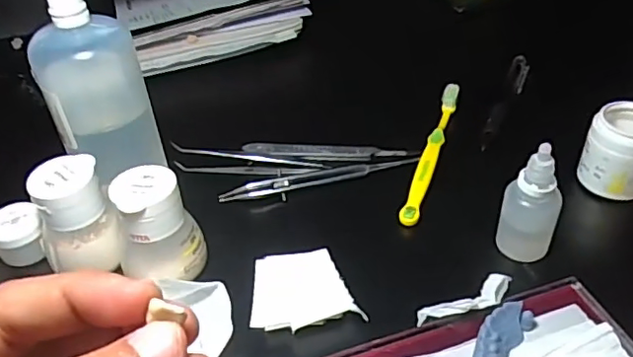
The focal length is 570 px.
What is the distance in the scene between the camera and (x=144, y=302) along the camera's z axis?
14.9cm

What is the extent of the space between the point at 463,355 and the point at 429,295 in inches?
1.95

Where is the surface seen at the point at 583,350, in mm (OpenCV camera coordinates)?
(128, 83, 274)

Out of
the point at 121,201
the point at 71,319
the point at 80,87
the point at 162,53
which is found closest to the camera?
the point at 71,319

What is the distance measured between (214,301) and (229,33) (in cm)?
31.1

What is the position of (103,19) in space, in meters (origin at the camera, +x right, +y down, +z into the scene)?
(-0.127, -0.095, 0.339)

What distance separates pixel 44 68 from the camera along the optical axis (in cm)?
32.8

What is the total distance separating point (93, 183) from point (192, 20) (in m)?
0.245

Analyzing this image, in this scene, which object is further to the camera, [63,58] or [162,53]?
[162,53]

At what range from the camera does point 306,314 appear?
307 mm

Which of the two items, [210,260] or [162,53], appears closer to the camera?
[210,260]

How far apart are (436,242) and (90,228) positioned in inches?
8.35

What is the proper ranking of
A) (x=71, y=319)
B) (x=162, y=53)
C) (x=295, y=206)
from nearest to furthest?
(x=71, y=319)
(x=295, y=206)
(x=162, y=53)

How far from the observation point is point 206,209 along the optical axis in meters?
0.387

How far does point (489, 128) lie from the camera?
1.409 ft

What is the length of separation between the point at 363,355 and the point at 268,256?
0.285 ft

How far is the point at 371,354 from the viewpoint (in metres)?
0.288

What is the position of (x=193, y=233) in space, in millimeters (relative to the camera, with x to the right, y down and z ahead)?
(-72, 32, 336)

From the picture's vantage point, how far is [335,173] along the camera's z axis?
0.405 meters

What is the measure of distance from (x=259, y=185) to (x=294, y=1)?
0.233 meters

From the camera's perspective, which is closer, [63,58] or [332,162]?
[63,58]

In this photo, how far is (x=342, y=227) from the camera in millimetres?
373

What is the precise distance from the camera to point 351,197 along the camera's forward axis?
15.38 inches
